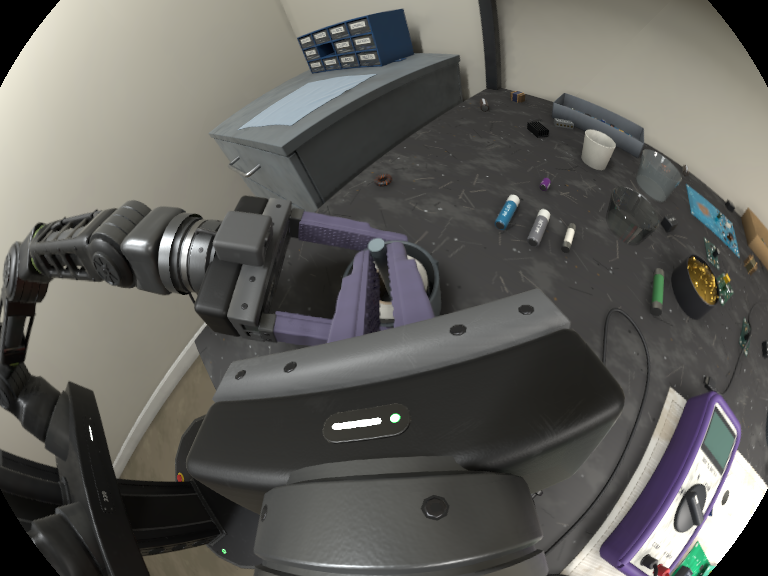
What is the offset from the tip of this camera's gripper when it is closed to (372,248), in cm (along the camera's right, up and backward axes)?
(-0.7, 0.7, 1.6)

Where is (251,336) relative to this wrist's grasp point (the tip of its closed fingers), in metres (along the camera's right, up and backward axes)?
(-0.098, -0.055, 0.008)

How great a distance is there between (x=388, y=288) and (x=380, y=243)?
0.05 metres

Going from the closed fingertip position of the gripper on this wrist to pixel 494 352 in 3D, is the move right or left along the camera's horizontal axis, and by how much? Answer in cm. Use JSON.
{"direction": "right", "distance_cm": 2.7}

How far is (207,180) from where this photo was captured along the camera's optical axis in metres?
0.81

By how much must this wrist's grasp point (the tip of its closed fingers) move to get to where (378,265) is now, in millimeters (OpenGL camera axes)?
(-3, -3, 3)

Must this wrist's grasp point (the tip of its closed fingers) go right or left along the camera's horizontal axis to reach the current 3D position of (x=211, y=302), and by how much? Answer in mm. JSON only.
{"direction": "left", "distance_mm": 112}

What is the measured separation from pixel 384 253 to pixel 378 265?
0.01 m

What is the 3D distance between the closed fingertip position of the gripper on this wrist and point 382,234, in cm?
5.1

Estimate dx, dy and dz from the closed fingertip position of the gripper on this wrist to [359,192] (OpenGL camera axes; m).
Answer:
(-0.033, 0.113, -0.157)

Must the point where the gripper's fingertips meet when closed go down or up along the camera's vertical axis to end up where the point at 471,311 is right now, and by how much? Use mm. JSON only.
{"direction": "down", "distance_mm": 25}

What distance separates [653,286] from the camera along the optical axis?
0.567 feet

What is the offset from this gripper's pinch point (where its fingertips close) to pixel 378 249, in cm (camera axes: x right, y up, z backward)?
(-0.3, 0.6, 1.7)

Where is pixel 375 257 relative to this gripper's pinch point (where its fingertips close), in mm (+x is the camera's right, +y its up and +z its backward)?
(-5, 2, 11)

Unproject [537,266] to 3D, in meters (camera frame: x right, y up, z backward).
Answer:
(0.153, 0.021, -0.229)

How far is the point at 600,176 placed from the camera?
26.5 centimetres

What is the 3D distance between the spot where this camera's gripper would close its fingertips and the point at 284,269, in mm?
170

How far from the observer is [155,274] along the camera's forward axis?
15.1 centimetres

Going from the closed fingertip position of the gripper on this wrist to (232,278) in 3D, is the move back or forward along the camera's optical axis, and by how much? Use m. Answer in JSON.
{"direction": "back", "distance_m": 0.027}
